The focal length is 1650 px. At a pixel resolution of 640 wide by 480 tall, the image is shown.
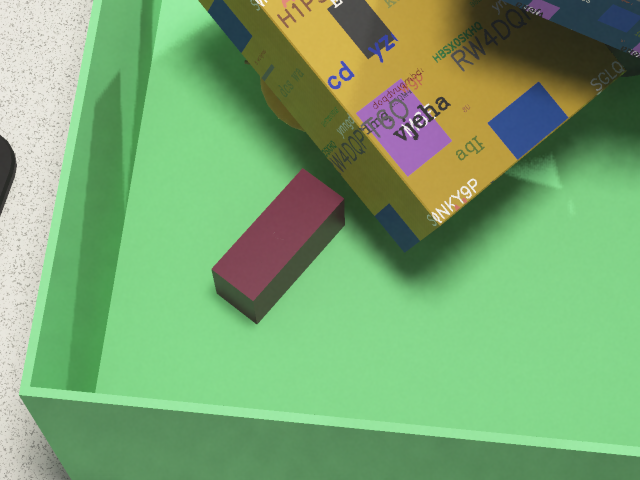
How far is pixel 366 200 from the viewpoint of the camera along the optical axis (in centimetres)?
97.9

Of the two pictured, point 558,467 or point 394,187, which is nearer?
point 558,467

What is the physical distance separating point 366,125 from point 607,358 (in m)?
0.217

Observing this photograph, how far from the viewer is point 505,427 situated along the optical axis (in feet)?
3.253

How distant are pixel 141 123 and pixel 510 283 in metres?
0.262

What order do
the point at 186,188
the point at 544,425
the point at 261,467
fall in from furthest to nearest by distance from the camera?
the point at 186,188, the point at 544,425, the point at 261,467

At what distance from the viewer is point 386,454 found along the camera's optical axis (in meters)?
0.858

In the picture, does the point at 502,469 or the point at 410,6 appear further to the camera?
the point at 410,6

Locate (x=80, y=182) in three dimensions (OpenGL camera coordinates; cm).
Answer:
(-13.2, 3.2, -90.8)

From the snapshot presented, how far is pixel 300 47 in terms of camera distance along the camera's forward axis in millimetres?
930

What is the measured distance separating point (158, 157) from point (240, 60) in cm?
8.8

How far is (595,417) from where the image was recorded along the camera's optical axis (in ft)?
3.256

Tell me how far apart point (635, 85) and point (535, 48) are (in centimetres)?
13.4

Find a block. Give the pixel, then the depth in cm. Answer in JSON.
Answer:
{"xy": [279, 246], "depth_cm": 99.7}

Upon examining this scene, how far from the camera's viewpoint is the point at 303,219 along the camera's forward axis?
1.004m

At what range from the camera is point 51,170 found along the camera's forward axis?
106.9 cm

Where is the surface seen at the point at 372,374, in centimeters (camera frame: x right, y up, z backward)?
(3.2, -8.2, -100.6)

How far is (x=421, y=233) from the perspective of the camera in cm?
95.0
